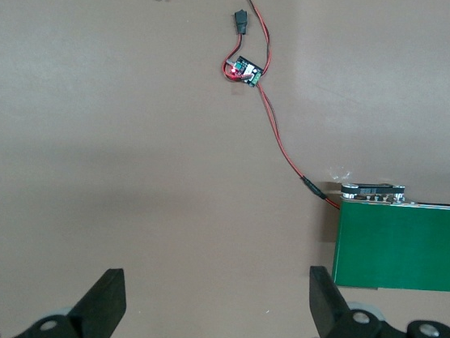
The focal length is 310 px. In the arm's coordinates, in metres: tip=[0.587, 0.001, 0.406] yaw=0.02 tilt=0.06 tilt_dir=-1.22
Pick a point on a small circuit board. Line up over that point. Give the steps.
Small circuit board: pixel (242, 70)
Where the gripper would land: (229, 157)
Offset right in the image ~ 0.028 m
Offset up in the image ~ 0.152 m
Image right, in the arm's axes = (cos(yaw), sin(yaw)) = (cos(0.02), sin(0.02)) = (1.000, 0.020)
Image up, in the arm's axes = (-sin(yaw), cos(yaw)) = (-0.020, 1.000)
Move = offset right * image right + offset up * image up = 0.028 * (1.000, 0.020) + 0.152 * (-0.020, 1.000) = (0.025, 0.153) m
Goal = tip + move = (0.587, 0.001) + (0.025, 0.153) = (0.612, 0.154) m
Distance to move = sqrt(0.025**2 + 0.153**2) = 0.155 m
Already lined up (within 0.02 m)? 0.155 >= 0.02, so no
